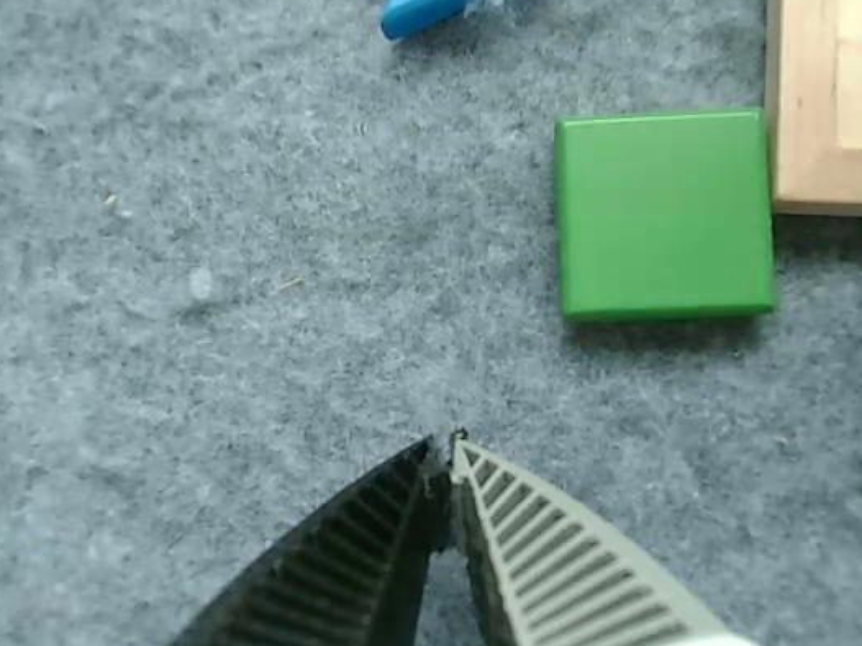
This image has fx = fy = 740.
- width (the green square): 3.5 cm
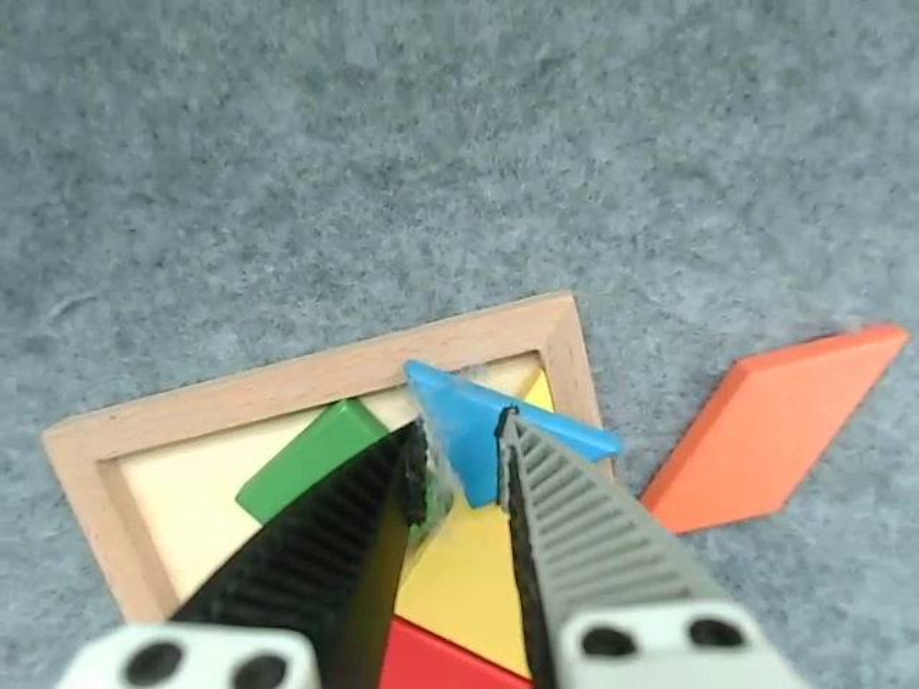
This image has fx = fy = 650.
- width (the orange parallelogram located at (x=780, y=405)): 2.6 cm
